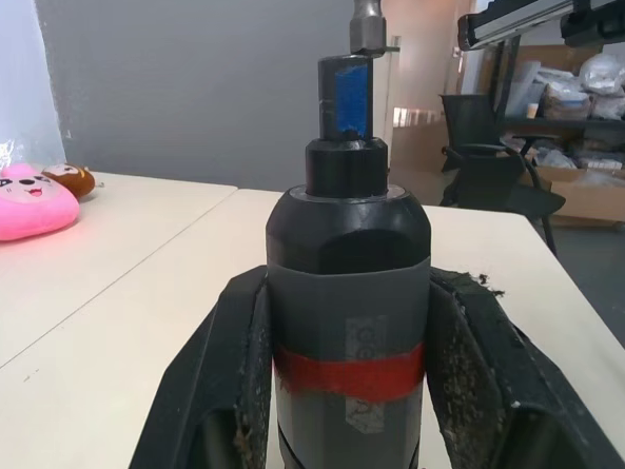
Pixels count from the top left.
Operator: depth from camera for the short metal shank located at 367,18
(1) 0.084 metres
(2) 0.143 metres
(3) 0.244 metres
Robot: (1) 0.084 metres
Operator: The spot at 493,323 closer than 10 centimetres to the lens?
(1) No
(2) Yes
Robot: (2) Yes
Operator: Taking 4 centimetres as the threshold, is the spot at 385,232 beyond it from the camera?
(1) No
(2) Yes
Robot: (2) Yes
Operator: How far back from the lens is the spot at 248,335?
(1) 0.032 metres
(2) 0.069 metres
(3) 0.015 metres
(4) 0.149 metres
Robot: (2) 0.069 metres
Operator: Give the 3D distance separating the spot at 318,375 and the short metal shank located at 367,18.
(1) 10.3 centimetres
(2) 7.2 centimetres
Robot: (2) 7.2 centimetres
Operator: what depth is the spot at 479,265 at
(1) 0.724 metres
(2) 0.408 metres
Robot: (2) 0.408 metres
